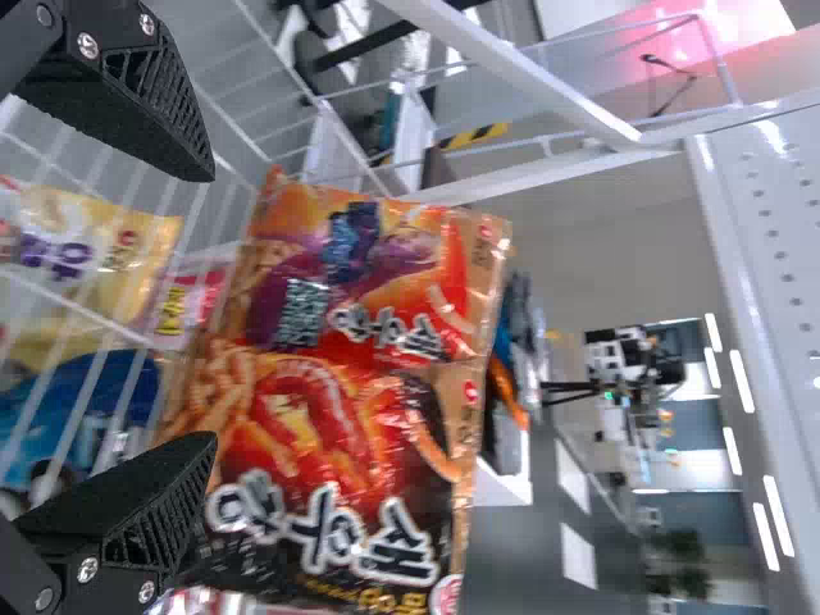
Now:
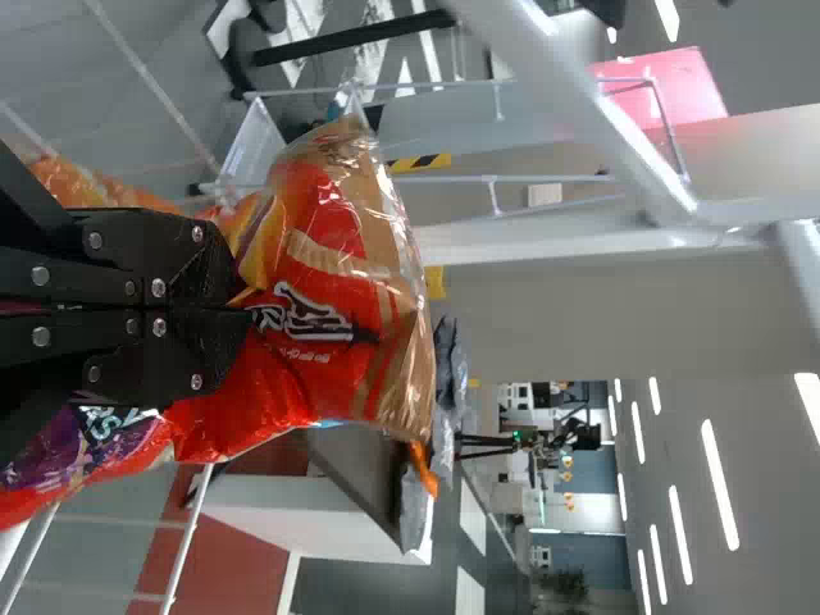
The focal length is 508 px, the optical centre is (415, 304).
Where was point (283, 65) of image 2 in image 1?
[341, 67]
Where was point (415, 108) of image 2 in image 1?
[467, 82]
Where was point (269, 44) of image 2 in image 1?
[327, 49]
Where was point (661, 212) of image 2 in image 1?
[615, 142]
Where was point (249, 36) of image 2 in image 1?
[309, 46]
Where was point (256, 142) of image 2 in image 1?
[329, 140]
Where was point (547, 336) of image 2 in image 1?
[620, 283]
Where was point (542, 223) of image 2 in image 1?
[546, 161]
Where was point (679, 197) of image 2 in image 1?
[622, 131]
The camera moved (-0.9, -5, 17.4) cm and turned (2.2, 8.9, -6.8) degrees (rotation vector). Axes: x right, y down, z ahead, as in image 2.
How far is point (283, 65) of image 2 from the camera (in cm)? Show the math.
Match in image 1: (341, 67)
Lens distortion: small
Without the rotation = (341, 67) rotated by (-2.2, -8.9, 6.8) degrees = (288, 72)
Disparity in y = 72 - 65 = 7 px, too small to triangulate
Depth: about 238.1 cm
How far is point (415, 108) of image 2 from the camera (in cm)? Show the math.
Match in image 1: (467, 82)
Lens distortion: small
Without the rotation = (467, 82) rotated by (-2.2, -8.9, 6.8) degrees = (412, 109)
Disparity in x = 412 - 415 = -3 px, too small to triangulate
Depth: about 242.2 cm
